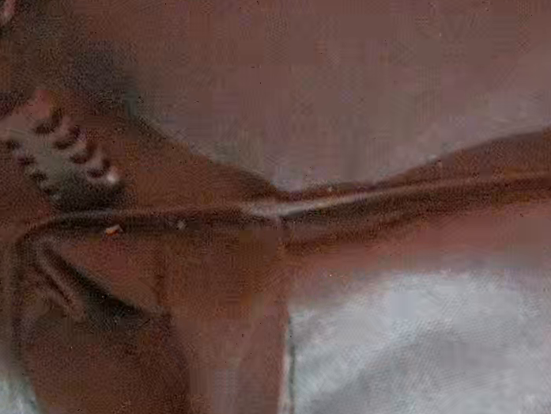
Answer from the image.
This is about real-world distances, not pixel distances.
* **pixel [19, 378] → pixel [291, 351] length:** 5.5 cm.
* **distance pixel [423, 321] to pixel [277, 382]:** 3.6 cm.
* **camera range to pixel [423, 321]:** 12.1 cm.
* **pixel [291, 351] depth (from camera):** 10.8 cm.
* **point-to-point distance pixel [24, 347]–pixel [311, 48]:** 7.9 cm.
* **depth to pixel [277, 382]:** 10.9 cm.
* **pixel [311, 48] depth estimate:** 10.9 cm.
